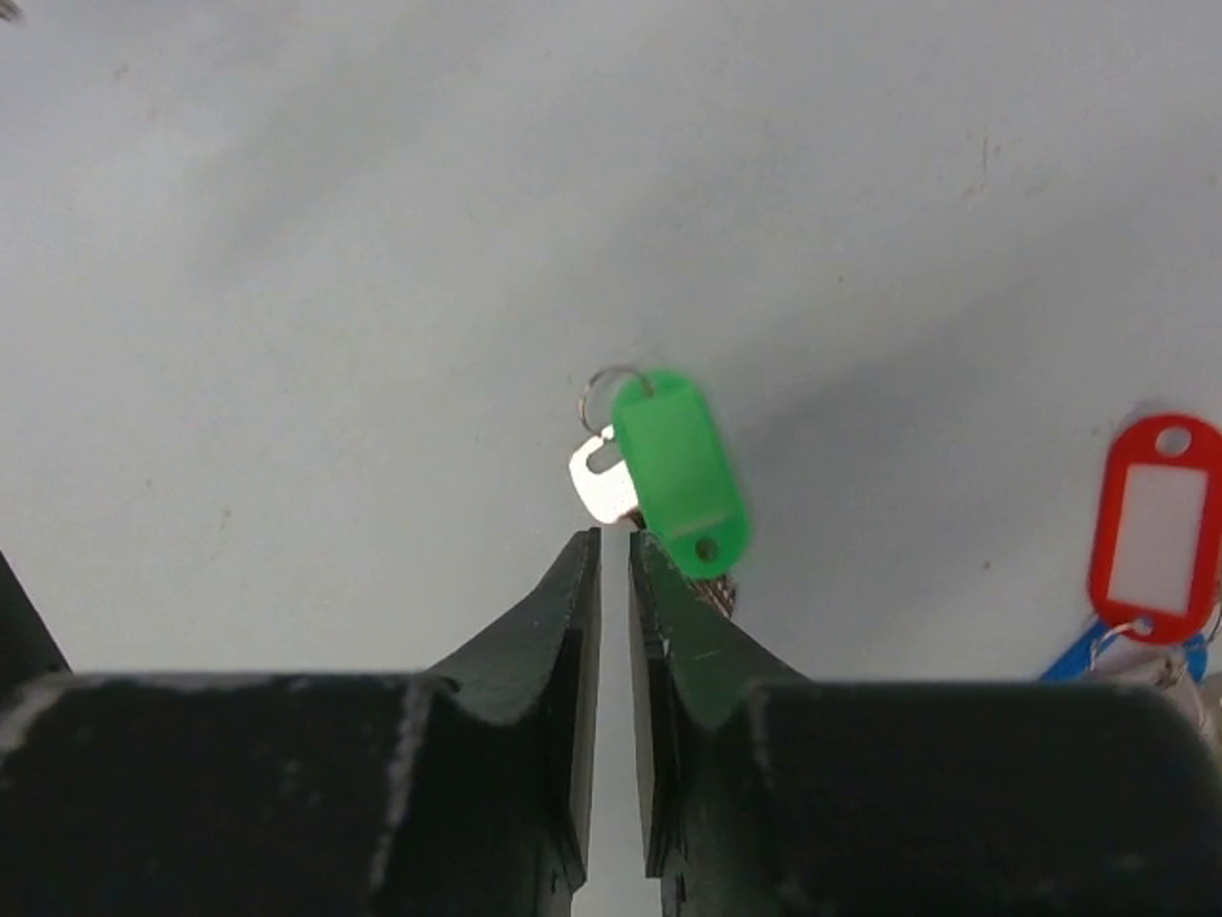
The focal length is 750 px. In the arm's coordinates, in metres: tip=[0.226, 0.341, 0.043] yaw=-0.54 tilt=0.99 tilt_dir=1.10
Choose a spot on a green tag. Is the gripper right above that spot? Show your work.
Green tag: at (669, 440)
Where the gripper would land: (627, 546)
Gap right in the picture ≈ 0.010 m
Gap up in the picture ≈ 0.024 m
Picture right, in the arm's axes = (cos(yaw), sin(yaw)) = (cos(-0.54), sin(-0.54)) = (0.858, -0.514)
Picture up, in the arm's axes = (-sin(yaw), cos(yaw)) = (0.514, 0.858)
Move = gap right × picture right + gap up × picture up = 0.010 × (0.858, -0.514) + 0.024 × (0.514, 0.858) = (0.021, 0.015) m
Goal = tip + move = (0.226, 0.341) + (0.021, 0.015) = (0.247, 0.356) m
Length of the move = √(0.021² + 0.015²) = 0.026 m
Lined up (within 0.02 m)? 0.026 ≥ 0.02, so no
